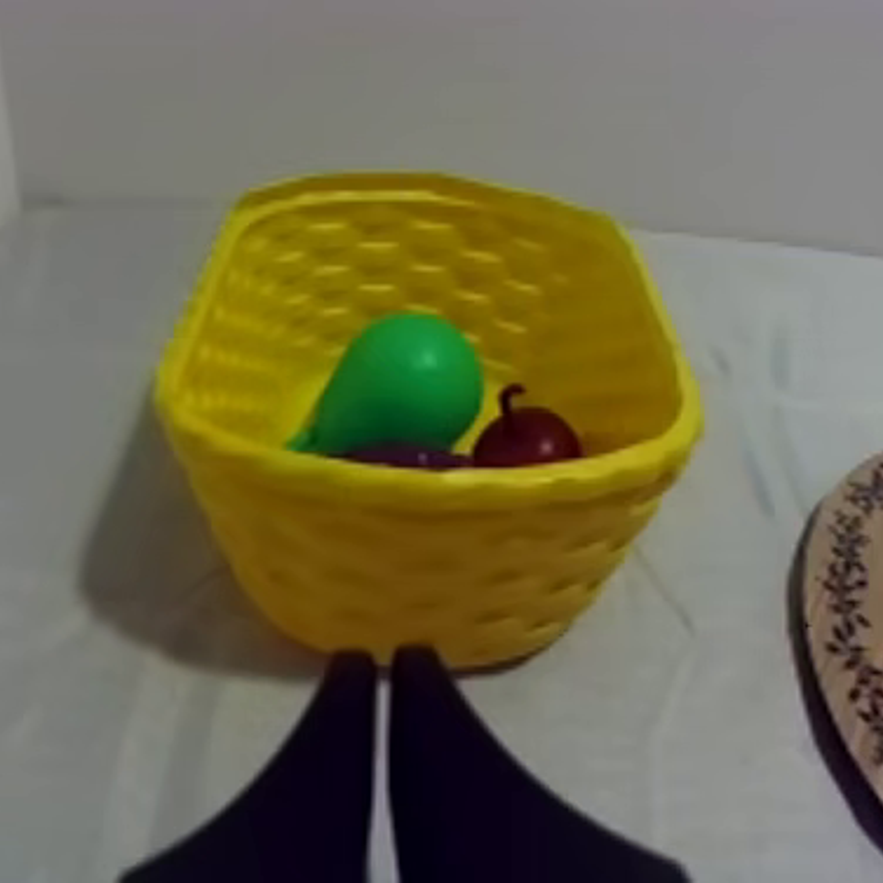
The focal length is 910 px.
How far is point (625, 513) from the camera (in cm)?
28.5
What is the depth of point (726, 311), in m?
0.563
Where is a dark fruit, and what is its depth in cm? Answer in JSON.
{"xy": [529, 440], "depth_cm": 39.2}
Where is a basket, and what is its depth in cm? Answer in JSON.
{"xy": [456, 560], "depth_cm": 28.1}
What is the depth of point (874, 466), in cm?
41.6
